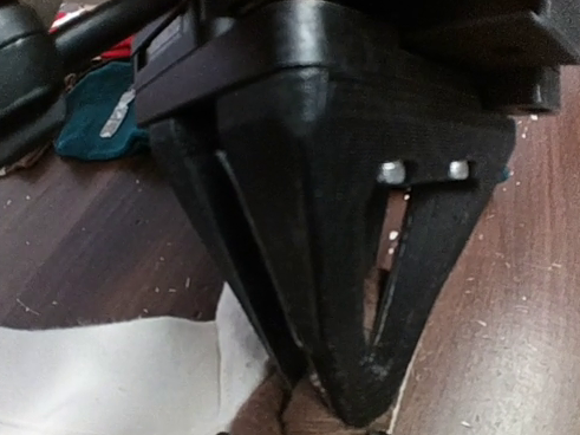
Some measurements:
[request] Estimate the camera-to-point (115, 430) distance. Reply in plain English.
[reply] It's roughly 4.2 in from the lens.
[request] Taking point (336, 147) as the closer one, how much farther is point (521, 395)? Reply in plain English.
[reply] By about 2.2 in.
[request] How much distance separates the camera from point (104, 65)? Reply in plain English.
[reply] Maybe 9.4 in.
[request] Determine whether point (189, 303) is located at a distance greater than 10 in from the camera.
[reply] No
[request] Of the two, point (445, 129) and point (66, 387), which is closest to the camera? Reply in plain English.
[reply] That's point (445, 129).
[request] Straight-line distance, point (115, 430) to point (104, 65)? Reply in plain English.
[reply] I get 9.0 in.
